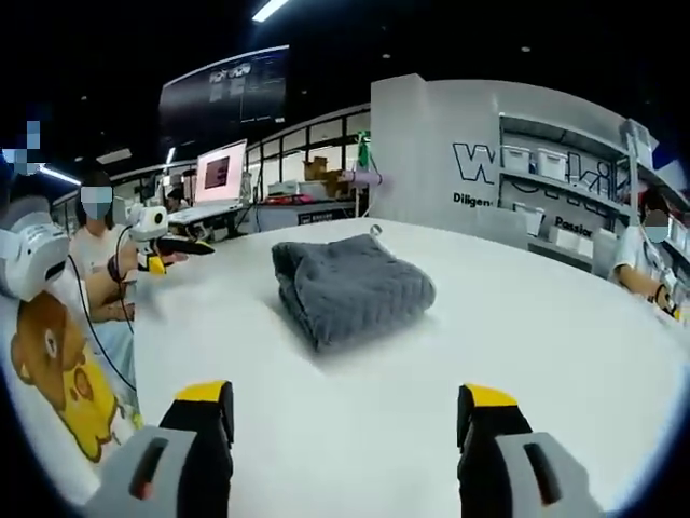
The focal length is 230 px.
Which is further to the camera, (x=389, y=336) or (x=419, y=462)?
(x=389, y=336)

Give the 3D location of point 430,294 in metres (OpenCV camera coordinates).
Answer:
(0.115, 0.022, 0.294)

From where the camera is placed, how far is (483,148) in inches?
76.22

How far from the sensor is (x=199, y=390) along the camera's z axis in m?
0.081

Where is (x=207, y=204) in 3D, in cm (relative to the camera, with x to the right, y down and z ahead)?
(-57.2, -30.3, 77.4)

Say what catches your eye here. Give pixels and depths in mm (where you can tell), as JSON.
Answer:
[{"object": "bear-print shirt", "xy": [54, 356]}, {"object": "lettered white wall", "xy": [470, 164], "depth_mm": 2111}, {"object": "towel", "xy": [350, 286], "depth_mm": 275}, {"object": "monitor", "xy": [221, 173], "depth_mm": 720}]

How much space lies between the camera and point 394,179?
2699 mm

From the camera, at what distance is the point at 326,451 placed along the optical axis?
0.138 m

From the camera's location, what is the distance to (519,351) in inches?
9.09

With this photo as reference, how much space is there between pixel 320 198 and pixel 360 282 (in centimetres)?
287.3

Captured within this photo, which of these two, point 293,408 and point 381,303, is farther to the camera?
point 381,303

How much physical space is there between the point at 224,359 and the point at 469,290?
434 millimetres

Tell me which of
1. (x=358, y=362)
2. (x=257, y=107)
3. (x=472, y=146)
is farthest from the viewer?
(x=472, y=146)

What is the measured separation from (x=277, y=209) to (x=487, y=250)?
2340 mm

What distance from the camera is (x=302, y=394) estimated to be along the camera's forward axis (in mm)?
193

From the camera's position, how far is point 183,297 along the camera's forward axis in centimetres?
35.8

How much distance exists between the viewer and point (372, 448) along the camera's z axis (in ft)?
0.462

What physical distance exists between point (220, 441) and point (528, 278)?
68.0 cm
